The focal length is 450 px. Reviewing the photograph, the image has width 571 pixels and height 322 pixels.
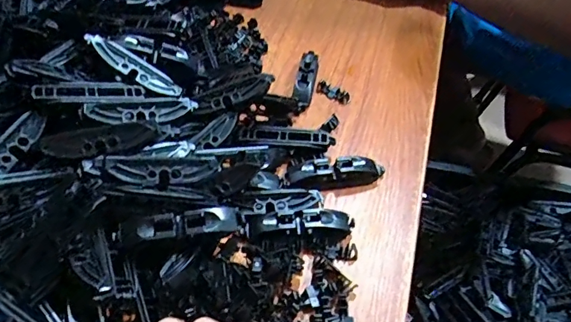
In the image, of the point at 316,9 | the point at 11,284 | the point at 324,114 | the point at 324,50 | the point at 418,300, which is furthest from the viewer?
the point at 418,300

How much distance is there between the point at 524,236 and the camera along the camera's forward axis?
0.705 metres

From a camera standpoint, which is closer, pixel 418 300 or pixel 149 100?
pixel 149 100

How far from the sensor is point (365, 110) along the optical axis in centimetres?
42.3

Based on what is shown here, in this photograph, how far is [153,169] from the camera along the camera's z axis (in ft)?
0.998

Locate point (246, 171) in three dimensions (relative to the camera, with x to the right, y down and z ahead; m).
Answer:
(-0.030, 0.008, 0.340)

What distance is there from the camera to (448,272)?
642 mm

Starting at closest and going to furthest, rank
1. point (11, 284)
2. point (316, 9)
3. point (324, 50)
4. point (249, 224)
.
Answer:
point (11, 284) → point (249, 224) → point (324, 50) → point (316, 9)

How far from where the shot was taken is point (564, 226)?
29.25 inches

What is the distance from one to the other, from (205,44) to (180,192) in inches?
7.56

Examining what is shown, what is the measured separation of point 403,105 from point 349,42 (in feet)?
0.350

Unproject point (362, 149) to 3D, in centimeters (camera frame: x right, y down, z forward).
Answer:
(6.6, -1.0, 38.6)

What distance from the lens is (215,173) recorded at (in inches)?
12.73

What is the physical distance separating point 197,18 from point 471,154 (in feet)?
3.042

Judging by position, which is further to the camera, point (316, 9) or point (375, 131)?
point (316, 9)

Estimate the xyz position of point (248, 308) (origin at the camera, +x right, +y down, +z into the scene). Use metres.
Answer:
(-0.022, 0.086, 0.262)

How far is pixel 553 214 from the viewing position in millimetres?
749

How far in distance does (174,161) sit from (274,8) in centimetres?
30.0

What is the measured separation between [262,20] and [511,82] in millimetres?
528

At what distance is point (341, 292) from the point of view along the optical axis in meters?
0.296

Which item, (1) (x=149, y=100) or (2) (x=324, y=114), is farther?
(2) (x=324, y=114)

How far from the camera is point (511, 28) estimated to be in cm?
63.3

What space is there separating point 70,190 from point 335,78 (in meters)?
0.274
